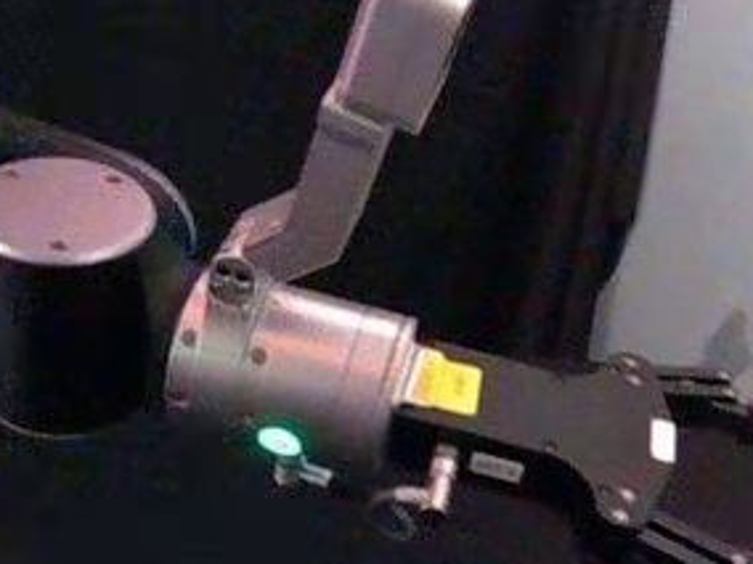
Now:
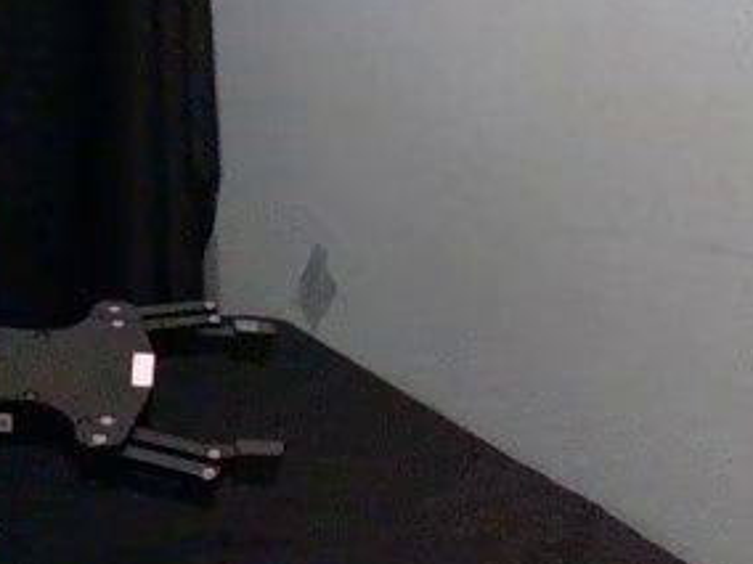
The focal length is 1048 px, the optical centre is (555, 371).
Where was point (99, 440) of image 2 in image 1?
[620, 518]
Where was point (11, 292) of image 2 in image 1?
[417, 301]
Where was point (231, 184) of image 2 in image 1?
[647, 229]
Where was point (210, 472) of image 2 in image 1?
out of view
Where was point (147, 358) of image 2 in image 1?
[666, 428]
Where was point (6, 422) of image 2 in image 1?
[516, 471]
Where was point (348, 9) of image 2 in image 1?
out of view
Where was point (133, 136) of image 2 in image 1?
[563, 167]
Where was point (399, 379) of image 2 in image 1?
out of view
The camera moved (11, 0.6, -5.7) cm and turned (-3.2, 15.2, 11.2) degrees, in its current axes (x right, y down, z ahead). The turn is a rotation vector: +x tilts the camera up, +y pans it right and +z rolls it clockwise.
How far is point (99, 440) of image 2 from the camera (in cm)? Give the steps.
Same point in image 1: (620, 518)
Lens distortion: small
Without the rotation = (620, 518) rotated by (3.2, -15.2, -11.2) degrees = (363, 472)
Disparity in x = 363 - 99 = 264 px
Pixels from centre = 363 - 555 = -192 px
Depth = (focal length * move right - pixels from centre * move ahead) / disparity = (1048 * 11 - (-192) * (-5.7)) / 264 = (11528 - 1094.4) / 264 = 10433.6 / 264 = 39.5 cm
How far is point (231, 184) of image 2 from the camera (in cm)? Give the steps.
Same point in image 1: (647, 229)
Lens distortion: small
Without the rotation = (647, 229) rotated by (3.2, -15.2, -11.2) degrees = (332, 178)
Disparity in x = 332 - 231 = 101 px
Pixels from centre = 332 - 555 = -223 px
Depth = (focal length * move right - pixels from centre * move ahead) / disparity = (1048 * 11 - (-223) * (-5.7)) / 101 = (11528 - 1271.1) / 101 = 10256.9 / 101 = 101.6 cm
